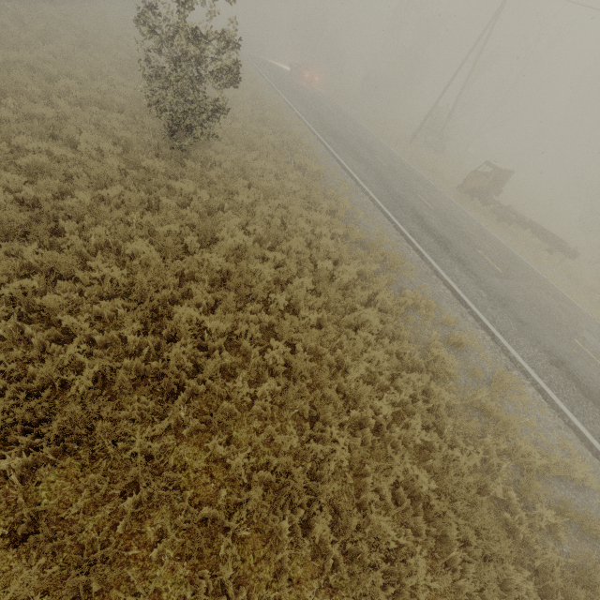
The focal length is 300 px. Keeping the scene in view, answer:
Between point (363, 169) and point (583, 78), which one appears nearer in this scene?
point (363, 169)

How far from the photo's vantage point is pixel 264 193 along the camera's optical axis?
36.2ft

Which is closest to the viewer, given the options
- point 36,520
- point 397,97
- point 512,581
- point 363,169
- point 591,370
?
point 36,520

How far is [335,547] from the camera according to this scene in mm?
4109

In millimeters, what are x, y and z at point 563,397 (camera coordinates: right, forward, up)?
(7202, 8188, -2648)

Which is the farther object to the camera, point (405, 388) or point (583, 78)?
point (583, 78)

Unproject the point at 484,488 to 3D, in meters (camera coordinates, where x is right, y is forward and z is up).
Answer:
(3.58, 5.82, -3.67)

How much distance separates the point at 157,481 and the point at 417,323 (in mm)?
7277

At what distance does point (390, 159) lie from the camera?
20312mm

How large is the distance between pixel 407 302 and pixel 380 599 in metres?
6.34

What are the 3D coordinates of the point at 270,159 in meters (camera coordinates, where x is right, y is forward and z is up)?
(-1.33, 13.55, 6.33)

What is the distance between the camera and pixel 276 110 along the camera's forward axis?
18.6 m

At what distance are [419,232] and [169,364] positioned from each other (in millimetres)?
11507

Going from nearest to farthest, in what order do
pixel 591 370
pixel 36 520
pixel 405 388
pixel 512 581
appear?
pixel 36 520, pixel 512 581, pixel 405 388, pixel 591 370

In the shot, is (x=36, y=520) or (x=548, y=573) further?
(x=548, y=573)

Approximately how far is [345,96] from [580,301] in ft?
101

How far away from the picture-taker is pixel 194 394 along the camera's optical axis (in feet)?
17.5

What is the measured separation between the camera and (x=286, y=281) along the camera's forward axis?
8391mm

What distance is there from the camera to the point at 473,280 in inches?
448

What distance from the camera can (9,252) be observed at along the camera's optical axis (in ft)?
19.7

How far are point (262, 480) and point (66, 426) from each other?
2.88 m

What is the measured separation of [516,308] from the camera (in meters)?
10.8
